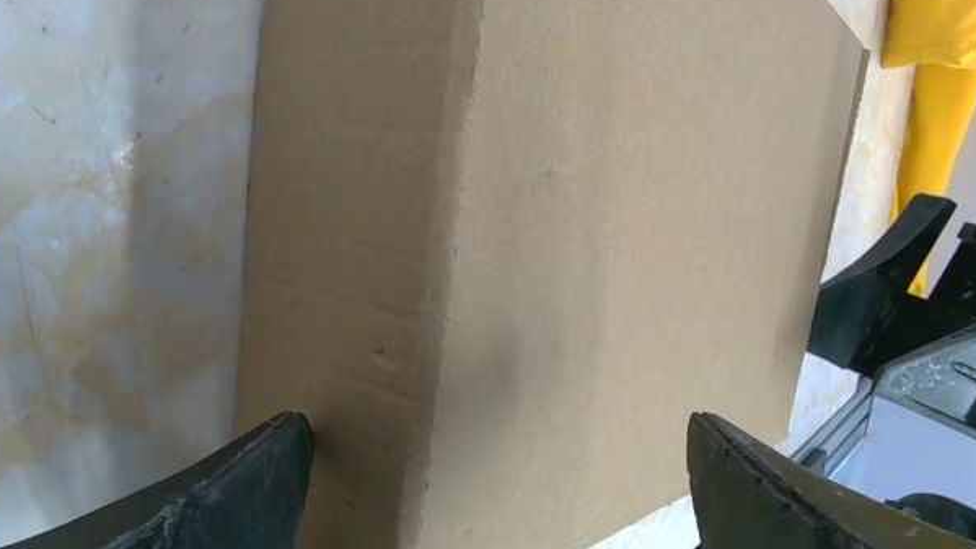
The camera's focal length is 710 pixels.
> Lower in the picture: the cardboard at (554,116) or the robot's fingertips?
the robot's fingertips
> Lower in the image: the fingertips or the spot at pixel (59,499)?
the spot at pixel (59,499)
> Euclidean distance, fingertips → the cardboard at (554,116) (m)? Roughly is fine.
0.07 meters
